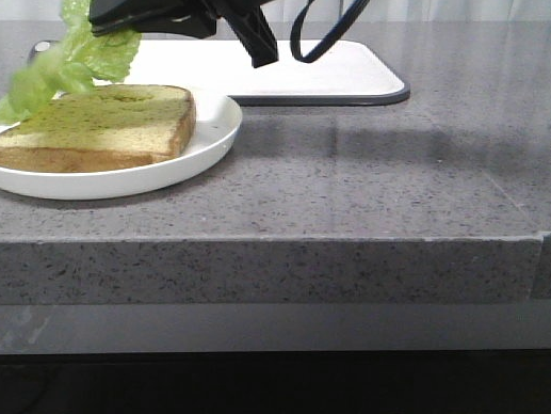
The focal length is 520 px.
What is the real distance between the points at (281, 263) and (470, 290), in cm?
9.9
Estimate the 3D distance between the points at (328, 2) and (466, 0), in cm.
22.9
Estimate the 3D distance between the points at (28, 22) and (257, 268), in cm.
74.7
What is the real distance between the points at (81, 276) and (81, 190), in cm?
4.5
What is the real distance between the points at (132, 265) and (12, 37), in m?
0.738
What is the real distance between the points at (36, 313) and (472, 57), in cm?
83.2
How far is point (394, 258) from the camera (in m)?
0.263
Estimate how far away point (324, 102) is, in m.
0.439
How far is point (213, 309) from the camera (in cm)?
29.9
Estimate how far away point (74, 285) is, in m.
0.268
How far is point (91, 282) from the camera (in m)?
0.267
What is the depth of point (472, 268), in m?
0.264
